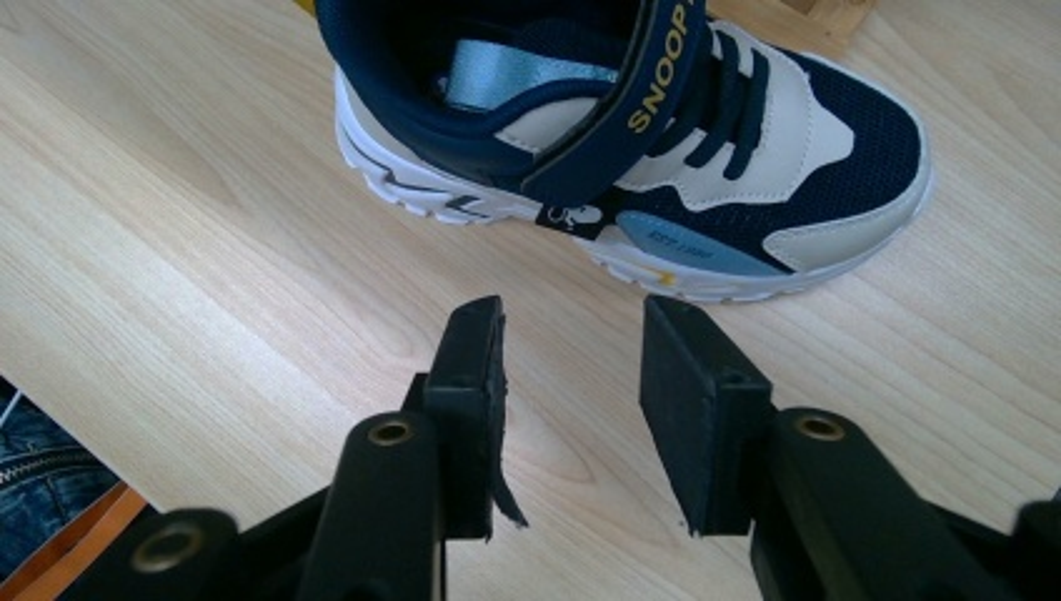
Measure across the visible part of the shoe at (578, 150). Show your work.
Real span ~ 20.8 cm
Endpoints: (344, 150), (927, 150)
Span in the image = 927 - 344 = 583 px
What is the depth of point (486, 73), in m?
0.173
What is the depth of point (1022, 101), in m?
0.224
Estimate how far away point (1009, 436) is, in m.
0.209
